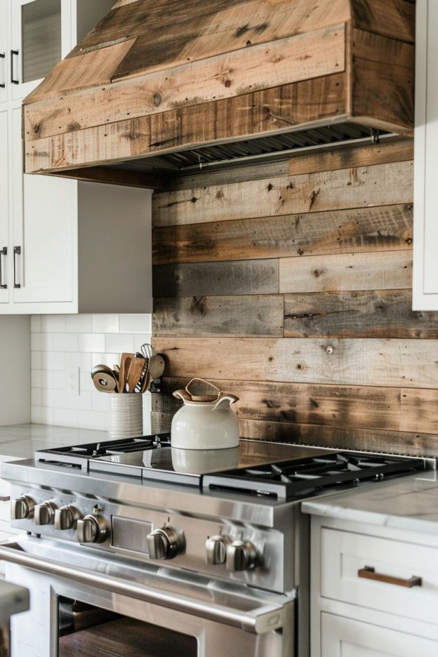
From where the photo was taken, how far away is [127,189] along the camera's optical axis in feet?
10.5

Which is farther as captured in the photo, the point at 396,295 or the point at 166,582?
the point at 396,295

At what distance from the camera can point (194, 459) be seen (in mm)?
2430

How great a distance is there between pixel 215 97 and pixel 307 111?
0.29 metres

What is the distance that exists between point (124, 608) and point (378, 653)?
25.8 inches

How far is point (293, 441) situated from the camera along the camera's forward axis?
284 centimetres

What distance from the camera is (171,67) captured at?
2.35 metres

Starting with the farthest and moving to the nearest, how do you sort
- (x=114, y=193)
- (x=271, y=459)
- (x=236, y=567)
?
(x=114, y=193), (x=271, y=459), (x=236, y=567)

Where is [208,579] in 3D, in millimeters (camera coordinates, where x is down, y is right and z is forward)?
(598, -24, 2081)

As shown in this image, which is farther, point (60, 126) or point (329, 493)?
point (60, 126)

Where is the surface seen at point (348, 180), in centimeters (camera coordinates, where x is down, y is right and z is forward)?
(-45, 40, 267)

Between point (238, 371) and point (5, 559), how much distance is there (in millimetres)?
988

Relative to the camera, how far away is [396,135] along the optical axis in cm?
248

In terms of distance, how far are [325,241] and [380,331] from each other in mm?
346

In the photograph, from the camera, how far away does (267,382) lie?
115 inches

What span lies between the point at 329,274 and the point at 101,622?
1.23 meters

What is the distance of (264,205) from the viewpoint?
2.90 metres

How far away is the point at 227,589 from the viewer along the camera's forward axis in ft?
6.63

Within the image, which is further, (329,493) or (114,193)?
(114,193)

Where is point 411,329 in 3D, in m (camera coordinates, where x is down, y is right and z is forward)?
(0.00, 0.56, 2.53)

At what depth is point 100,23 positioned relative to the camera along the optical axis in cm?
278

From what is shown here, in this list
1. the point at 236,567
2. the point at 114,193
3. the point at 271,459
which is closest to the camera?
the point at 236,567

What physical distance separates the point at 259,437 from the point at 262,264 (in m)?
0.58
